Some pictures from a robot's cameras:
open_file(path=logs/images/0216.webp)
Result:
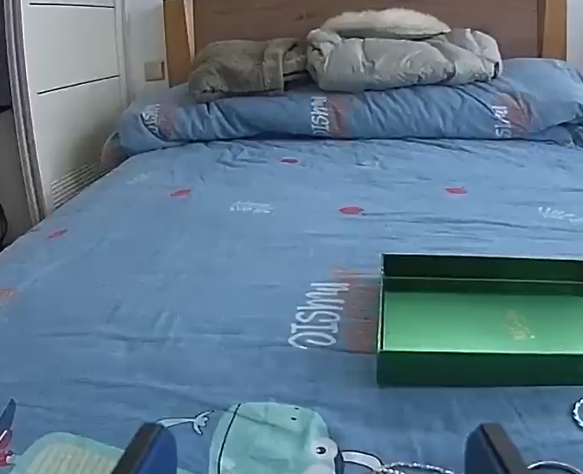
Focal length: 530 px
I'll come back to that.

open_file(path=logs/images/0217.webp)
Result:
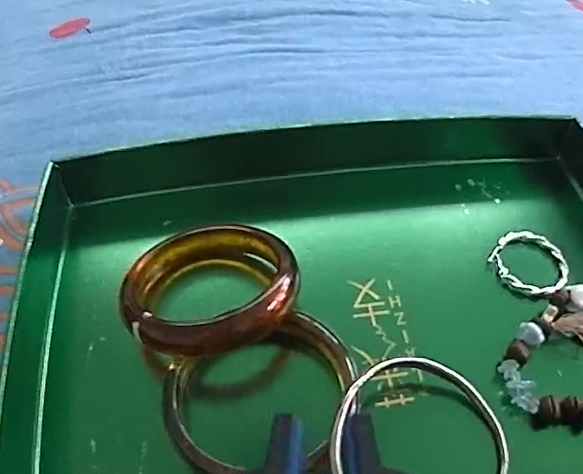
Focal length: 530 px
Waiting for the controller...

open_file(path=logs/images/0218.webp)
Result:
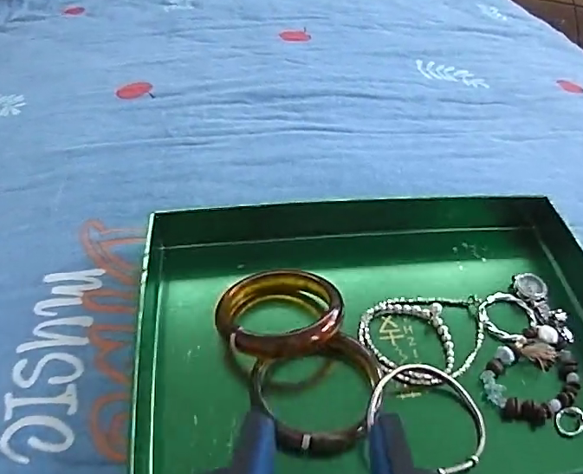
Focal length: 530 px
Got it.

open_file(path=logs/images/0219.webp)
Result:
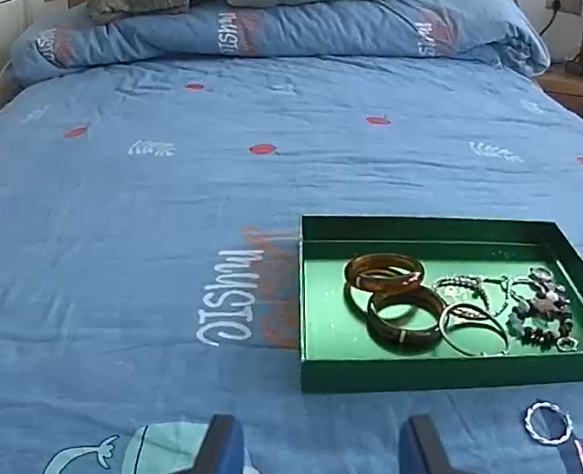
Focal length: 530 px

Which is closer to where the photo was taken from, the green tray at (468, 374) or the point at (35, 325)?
The green tray at (468, 374).
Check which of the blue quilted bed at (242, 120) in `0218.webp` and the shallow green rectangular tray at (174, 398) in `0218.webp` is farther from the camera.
The blue quilted bed.
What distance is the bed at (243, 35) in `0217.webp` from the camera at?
43cm.
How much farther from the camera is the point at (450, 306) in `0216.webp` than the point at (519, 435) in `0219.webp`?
22cm.
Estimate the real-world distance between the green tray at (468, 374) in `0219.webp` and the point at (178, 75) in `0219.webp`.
109cm.
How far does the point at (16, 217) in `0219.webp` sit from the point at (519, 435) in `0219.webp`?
66cm.
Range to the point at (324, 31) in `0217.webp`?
43cm.
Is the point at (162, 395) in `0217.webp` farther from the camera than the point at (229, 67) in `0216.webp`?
No.
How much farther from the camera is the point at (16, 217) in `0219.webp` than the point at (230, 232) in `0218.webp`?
29cm.
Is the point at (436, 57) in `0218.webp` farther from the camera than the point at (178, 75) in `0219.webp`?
No.
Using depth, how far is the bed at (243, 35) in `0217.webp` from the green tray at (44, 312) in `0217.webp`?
30cm.
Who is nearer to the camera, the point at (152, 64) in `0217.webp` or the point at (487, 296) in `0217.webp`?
The point at (487, 296) in `0217.webp`.
